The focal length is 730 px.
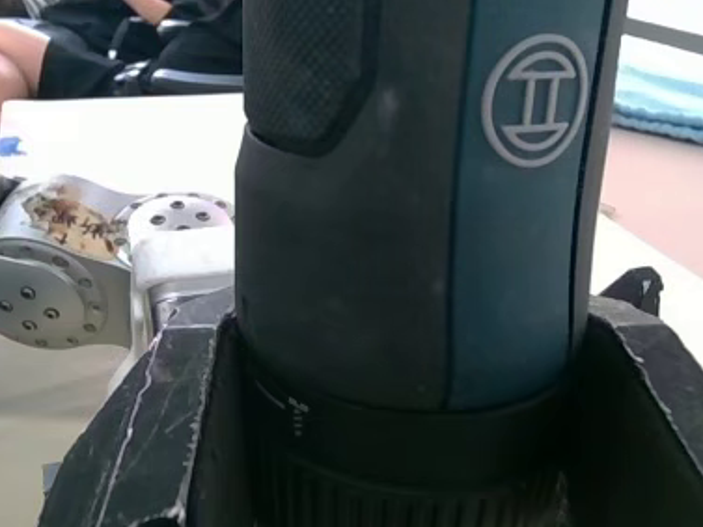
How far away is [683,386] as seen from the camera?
0.07 m

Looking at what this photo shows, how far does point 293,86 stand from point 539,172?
0.02m

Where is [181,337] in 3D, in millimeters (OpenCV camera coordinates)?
(-18, 8, 77)

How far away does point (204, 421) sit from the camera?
0.217 ft

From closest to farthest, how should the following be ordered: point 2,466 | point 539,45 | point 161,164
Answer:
point 539,45 → point 2,466 → point 161,164

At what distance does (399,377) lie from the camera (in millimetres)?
70

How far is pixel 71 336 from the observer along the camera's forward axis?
0.28m

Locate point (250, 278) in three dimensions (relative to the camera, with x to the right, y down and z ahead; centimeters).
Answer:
(-1.0, 0.1, 7.5)

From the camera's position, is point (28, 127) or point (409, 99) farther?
point (28, 127)

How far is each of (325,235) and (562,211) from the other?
22 millimetres

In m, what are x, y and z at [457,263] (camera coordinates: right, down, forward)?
(0.009, 0.000, 0.065)

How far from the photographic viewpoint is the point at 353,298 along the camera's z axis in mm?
68

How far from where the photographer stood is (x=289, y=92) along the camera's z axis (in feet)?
0.21

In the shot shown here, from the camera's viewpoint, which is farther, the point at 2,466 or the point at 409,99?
the point at 2,466

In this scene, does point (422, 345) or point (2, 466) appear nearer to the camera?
point (422, 345)

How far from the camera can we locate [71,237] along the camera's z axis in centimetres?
27.1

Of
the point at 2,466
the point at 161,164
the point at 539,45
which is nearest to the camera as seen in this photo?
the point at 539,45

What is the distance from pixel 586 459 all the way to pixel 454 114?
1.64 inches

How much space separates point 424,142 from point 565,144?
0.01 m

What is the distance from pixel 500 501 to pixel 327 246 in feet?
0.11

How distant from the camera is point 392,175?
0.206 feet

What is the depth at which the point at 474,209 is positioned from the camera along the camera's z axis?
6.4 centimetres

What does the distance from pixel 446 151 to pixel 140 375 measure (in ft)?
0.12
